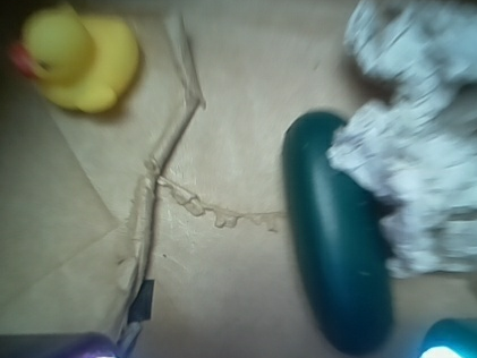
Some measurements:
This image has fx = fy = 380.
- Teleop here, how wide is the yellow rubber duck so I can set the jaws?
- ~1.3 inches
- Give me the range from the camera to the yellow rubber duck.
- ~4.2 inches
